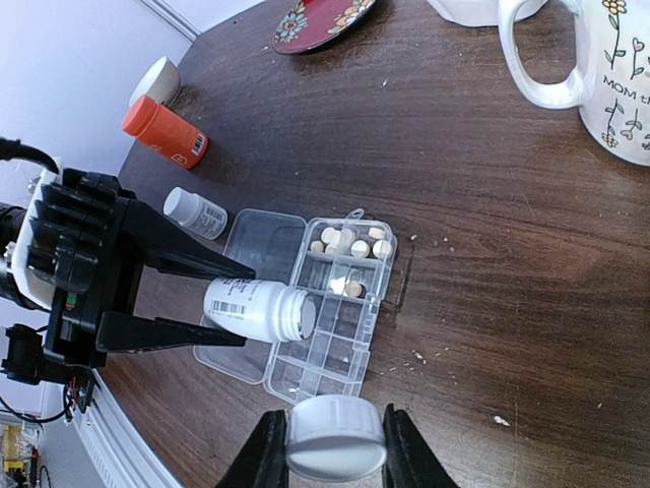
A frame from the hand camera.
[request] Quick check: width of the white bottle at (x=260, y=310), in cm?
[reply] approximately 3.1 centimeters
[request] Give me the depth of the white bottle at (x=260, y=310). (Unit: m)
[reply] approximately 0.164 meters
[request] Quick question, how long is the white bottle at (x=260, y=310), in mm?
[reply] approximately 60 millimeters
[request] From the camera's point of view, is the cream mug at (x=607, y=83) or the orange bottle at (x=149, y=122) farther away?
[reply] the orange bottle
